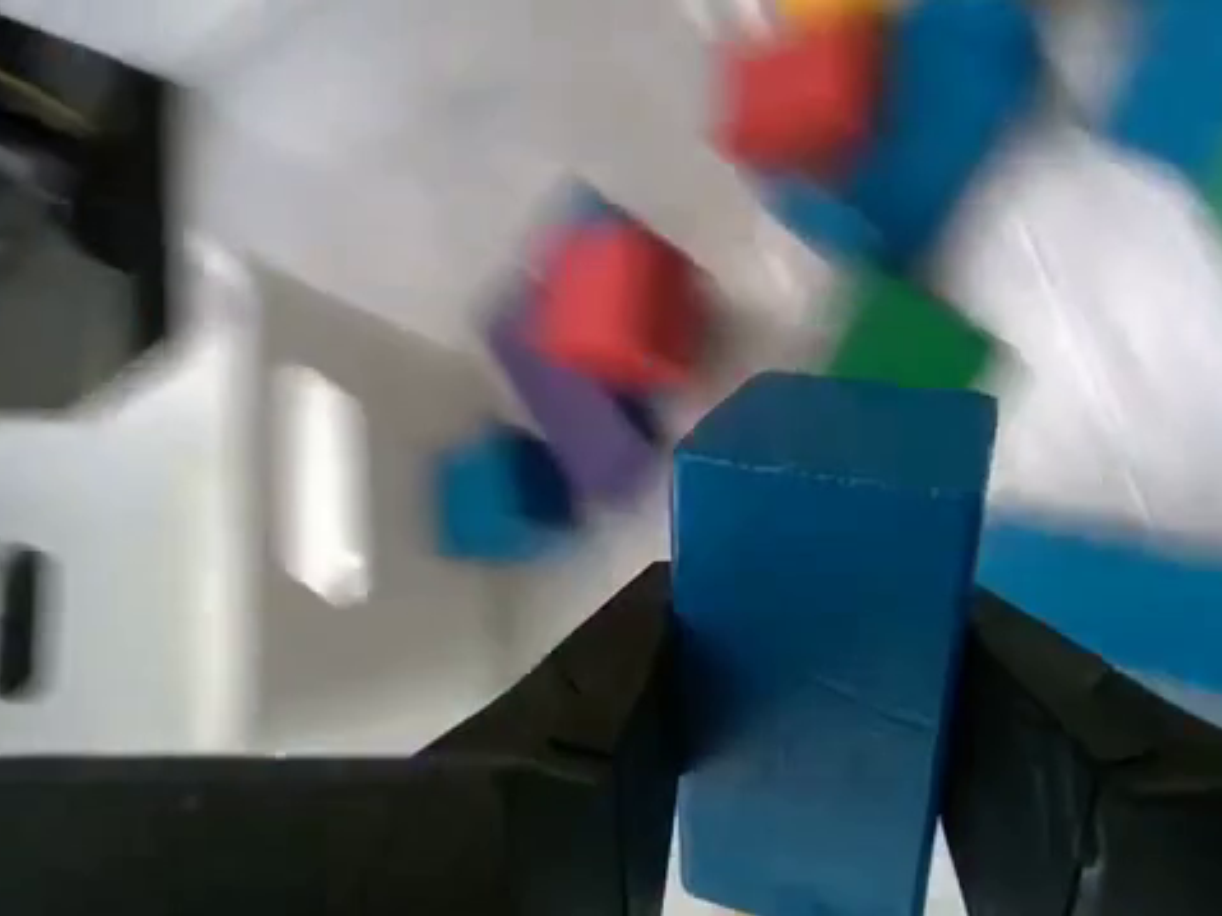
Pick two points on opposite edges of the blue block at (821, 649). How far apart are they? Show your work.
Real size ~ 2.7 cm
Opposite edges: (683, 636), (957, 663)
Apparent size = sqrt((957 - 683)**2 + (663 - 636)**2) = 275 px
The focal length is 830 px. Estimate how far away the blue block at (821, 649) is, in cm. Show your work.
Distance from the camera = focal length * real size / apparent size = 830 * 2.7 / 275 = 8.1 cm
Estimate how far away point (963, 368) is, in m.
0.17
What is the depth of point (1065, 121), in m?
0.19
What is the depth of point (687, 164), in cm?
24.9
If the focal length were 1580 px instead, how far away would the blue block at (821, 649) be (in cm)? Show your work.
Distance from the camera = focal length * real size / apparent size = 1580 * 2.7 / 275 = 15.5 cm
